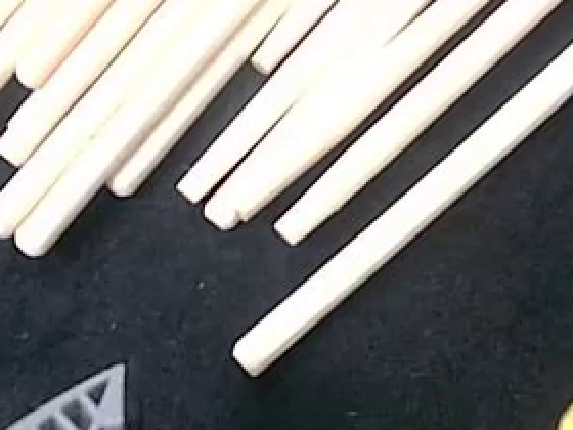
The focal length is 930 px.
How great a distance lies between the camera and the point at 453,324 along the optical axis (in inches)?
5.73

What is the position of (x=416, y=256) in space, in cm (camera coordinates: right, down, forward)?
(2.0, 0.7, 14.8)

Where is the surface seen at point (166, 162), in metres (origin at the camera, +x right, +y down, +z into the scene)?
(-0.020, -0.009, 0.153)

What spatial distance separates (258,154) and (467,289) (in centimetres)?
3.8

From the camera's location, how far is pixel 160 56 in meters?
0.151

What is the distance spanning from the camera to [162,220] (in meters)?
0.152

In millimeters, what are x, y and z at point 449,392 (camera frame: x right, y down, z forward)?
(24, 27, 144)

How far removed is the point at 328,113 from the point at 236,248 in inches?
1.02

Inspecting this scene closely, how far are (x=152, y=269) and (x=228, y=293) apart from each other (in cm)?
1.3

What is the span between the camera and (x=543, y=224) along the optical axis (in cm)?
14.8

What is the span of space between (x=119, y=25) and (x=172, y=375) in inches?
2.28

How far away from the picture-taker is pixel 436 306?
5.76 inches

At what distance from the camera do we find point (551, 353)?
0.144m

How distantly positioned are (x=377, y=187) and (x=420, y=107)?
14 millimetres

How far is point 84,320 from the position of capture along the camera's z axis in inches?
5.89

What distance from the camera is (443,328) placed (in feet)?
0.477

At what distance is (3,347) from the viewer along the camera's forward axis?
150mm

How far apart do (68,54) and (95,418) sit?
65 mm
